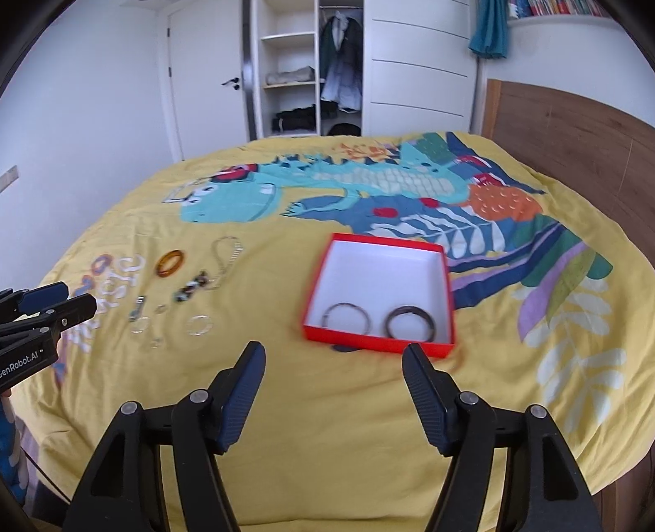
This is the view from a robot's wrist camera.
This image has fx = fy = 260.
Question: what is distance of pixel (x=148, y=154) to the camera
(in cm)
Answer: Approx. 176.3 centimeters

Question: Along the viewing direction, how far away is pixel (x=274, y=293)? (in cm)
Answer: Approx. 41.3 centimeters

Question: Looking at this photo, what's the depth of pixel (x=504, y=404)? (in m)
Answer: Approx. 0.234 meters

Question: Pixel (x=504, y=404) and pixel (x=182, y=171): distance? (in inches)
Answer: Approx. 54.6 inches

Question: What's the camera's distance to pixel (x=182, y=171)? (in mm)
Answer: Approx. 1036 millimeters

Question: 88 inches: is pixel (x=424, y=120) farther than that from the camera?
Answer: No

